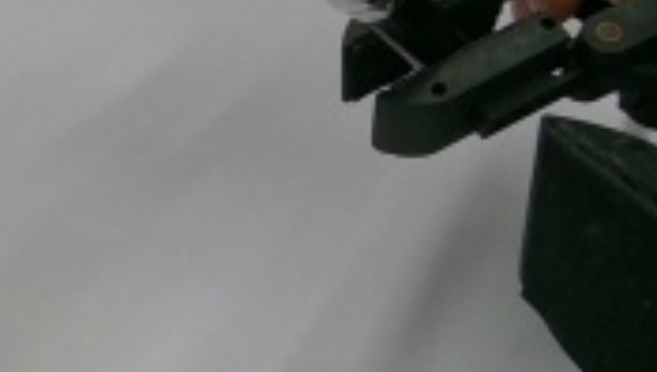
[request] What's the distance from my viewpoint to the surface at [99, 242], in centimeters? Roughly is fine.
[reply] 25 cm
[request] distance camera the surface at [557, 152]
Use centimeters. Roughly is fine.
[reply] 10 cm
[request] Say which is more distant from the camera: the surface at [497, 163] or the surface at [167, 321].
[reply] The surface at [497, 163]
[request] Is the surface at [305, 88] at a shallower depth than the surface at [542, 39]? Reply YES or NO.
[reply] NO
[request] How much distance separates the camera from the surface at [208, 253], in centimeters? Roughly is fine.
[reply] 27 cm
